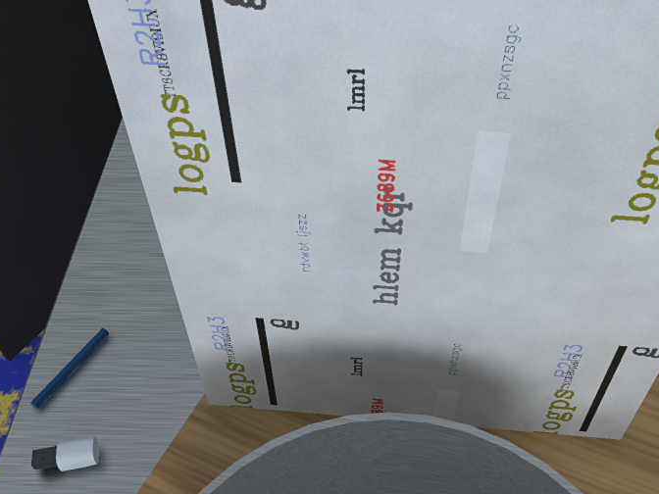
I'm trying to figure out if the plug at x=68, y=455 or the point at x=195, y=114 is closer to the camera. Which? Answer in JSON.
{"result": "point at x=195, y=114"}
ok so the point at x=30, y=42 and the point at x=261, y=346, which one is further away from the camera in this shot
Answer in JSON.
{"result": "point at x=30, y=42"}
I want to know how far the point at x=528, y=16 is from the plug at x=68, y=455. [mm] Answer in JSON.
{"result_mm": 287}
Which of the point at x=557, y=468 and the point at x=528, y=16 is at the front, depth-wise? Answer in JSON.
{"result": "point at x=528, y=16"}
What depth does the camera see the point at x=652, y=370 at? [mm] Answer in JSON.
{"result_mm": 313}
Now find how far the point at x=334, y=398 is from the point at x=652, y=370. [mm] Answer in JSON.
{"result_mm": 147}
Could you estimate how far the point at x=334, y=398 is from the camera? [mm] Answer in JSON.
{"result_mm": 362}
